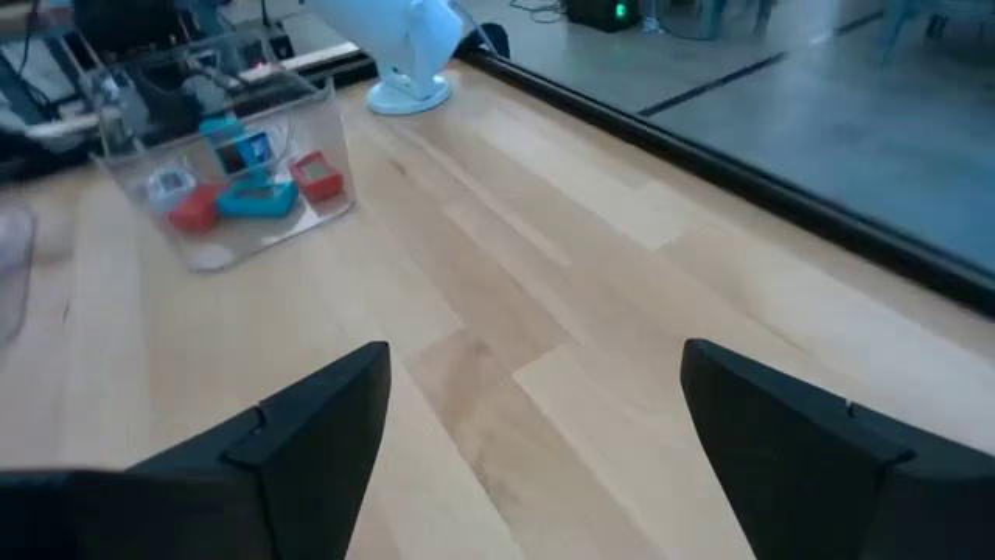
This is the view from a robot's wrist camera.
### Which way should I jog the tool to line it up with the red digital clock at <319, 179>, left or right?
Left.

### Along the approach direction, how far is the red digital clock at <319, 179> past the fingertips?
341 millimeters.

